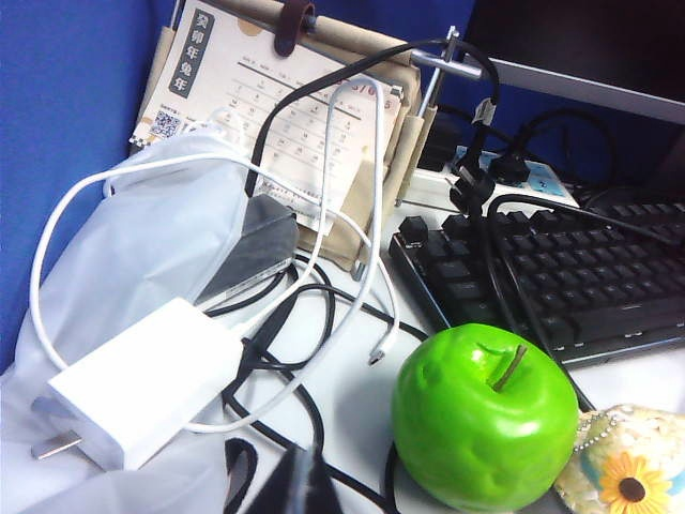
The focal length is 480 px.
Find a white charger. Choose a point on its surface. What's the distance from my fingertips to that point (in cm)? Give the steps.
Where the fingertips would meet: at (304, 453), depth ≈ 9.5 cm
White charger: at (132, 393), depth ≈ 19.4 cm
Ahead = object depth − fingertip depth = 19.4 − 9.5 = 9.9 cm
Right of the fingertips ≈ -7.8 cm
Down from the fingertips ≈ 1.6 cm
Straight-line distance = √(ahead² + right² + down²) = √(9.9² + (-7.8)² + 1.6²) = 12.7 cm
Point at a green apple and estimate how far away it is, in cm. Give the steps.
Position in the image: (486, 407)
Opposite edges: (430, 492), (532, 344)
Apparent size = √((532 − 430)² + (492 − 344)²) = 180 px
Physical size ≈ 8.1 cm
Depth = focal length × physical size / apparent size = 480 × 8.1 / 180 = 21.6 cm
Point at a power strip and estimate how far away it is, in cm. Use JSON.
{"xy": [429, 186], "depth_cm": 45.6}
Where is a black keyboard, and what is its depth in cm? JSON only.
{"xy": [603, 284], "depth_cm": 35.3}
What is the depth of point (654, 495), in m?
0.197
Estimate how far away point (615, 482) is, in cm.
20.4
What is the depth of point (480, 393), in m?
0.201
